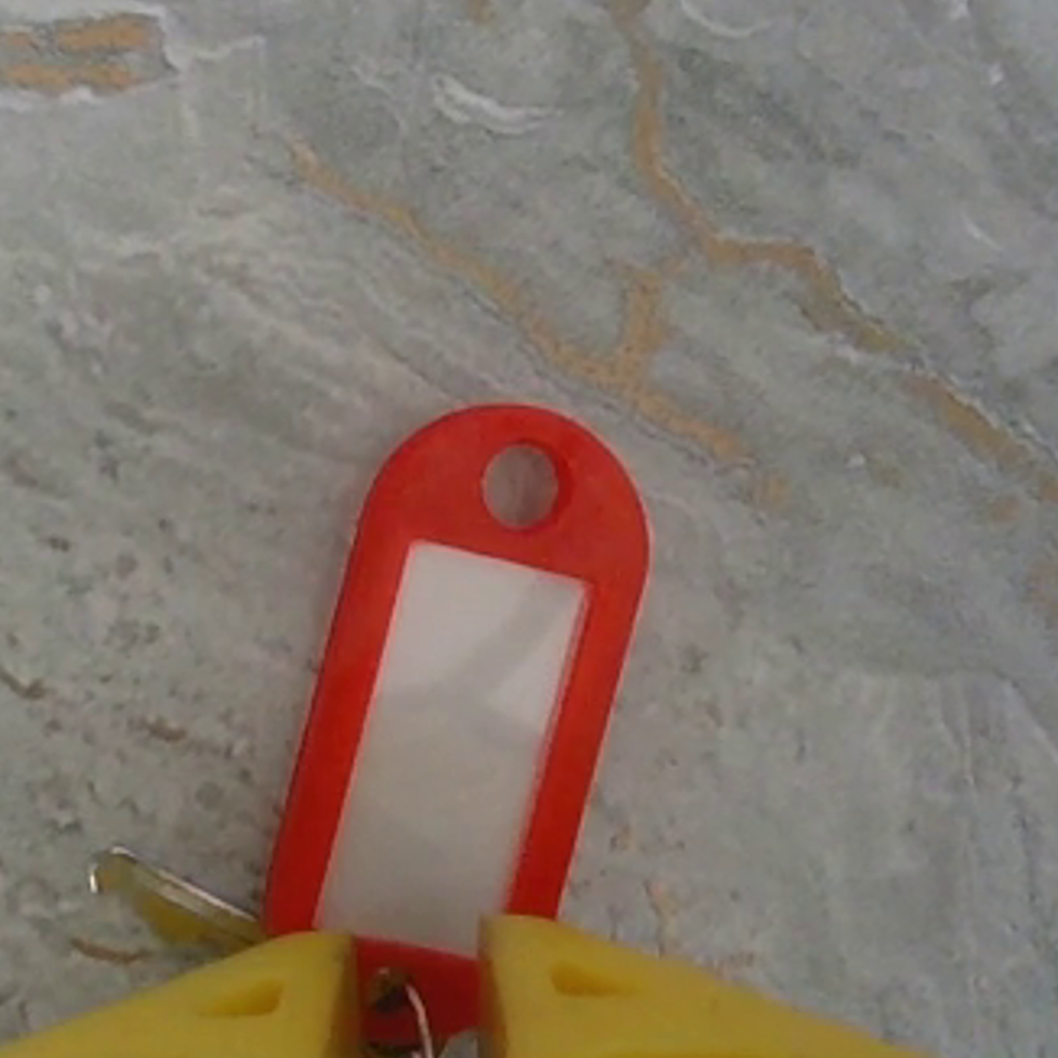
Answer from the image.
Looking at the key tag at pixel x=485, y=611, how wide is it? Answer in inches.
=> 0.9 in
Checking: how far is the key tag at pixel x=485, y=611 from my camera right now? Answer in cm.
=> 9.9 cm
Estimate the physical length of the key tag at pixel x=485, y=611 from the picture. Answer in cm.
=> 4.9 cm
